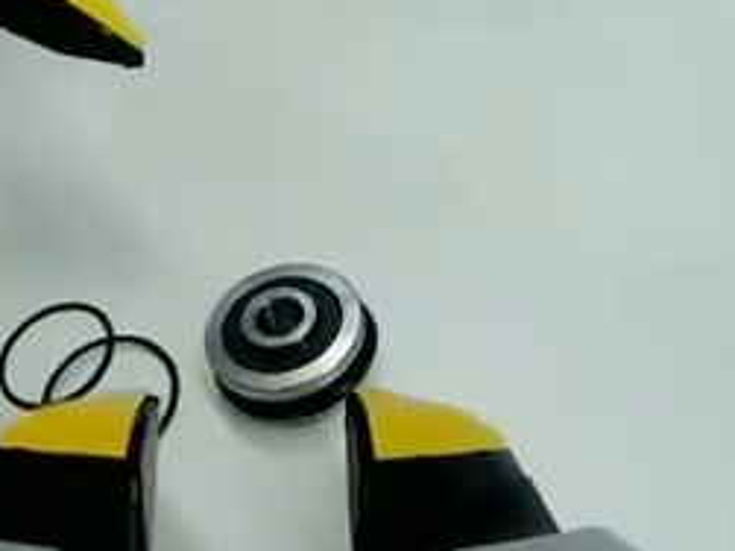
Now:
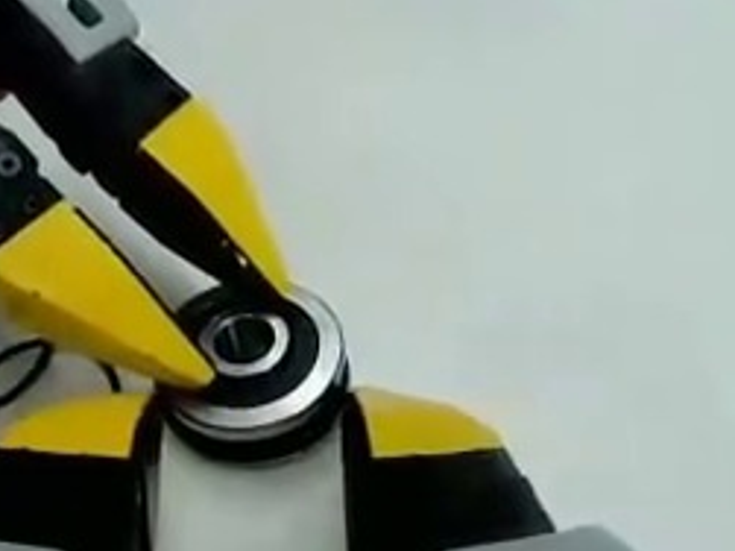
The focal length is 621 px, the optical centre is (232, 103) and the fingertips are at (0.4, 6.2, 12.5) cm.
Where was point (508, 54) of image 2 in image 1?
[502, 37]
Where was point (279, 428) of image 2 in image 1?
[313, 387]
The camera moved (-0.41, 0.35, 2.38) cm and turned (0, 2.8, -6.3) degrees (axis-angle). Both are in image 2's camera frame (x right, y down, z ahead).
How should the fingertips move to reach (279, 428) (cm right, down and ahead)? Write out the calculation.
In image 1: (313, 387)
Lens distortion: too large to triangulate
Depth ~ 10.9 cm
Right of the camera ~ 0.9 cm
Down from the camera ~ 6.3 cm
From the fingertips = (right, down, depth) - fingertips = (0.9, 6.3, 10.9) - (0.4, 6.2, 12.5) = (0.5, 0.1, -1.6) cm
Between the fingers? yes
